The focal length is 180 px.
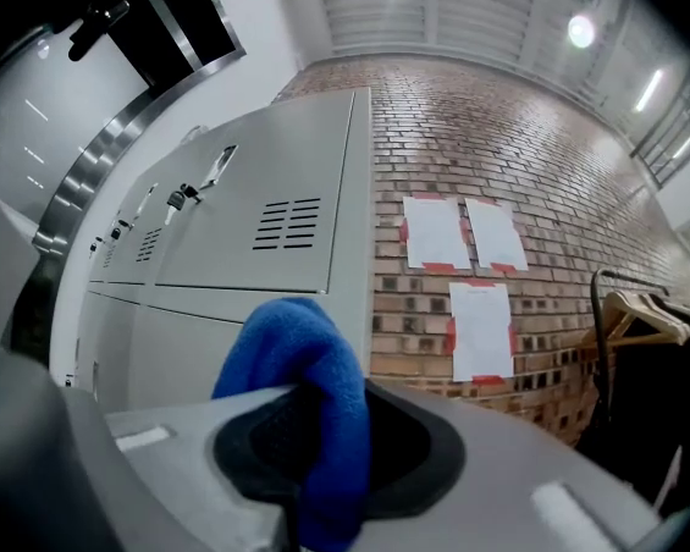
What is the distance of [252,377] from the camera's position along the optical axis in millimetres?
81

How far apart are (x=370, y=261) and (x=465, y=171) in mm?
904

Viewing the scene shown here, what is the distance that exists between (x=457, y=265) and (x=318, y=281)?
57.3 centimetres

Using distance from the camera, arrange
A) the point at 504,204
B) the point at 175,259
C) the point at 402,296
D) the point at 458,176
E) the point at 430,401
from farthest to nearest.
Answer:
1. the point at 458,176
2. the point at 504,204
3. the point at 402,296
4. the point at 175,259
5. the point at 430,401

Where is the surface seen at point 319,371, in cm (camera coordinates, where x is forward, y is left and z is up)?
(7.8, 1.2, -4.4)

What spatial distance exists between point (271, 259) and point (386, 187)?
0.703 metres

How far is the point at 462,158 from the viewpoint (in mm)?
746

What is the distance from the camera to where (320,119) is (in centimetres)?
26.0

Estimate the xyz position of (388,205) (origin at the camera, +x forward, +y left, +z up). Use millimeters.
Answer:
(687, -170, 274)

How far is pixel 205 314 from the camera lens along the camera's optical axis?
6.24 inches

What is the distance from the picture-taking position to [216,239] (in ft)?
0.633

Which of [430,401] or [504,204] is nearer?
[430,401]

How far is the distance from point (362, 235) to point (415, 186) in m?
0.702

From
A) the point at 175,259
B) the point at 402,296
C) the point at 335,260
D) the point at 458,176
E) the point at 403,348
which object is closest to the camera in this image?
the point at 335,260

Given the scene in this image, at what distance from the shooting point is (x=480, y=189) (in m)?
0.664

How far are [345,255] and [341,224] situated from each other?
0.034 meters

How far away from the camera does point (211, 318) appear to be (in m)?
0.156

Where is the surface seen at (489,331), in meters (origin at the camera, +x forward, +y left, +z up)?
(0.473, -0.448, -0.166)

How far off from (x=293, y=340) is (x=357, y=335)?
0.061 meters

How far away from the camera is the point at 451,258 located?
1.888ft

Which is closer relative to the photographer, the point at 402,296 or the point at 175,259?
the point at 175,259

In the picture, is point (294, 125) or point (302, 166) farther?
point (294, 125)

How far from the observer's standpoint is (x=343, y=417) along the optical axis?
7.5cm
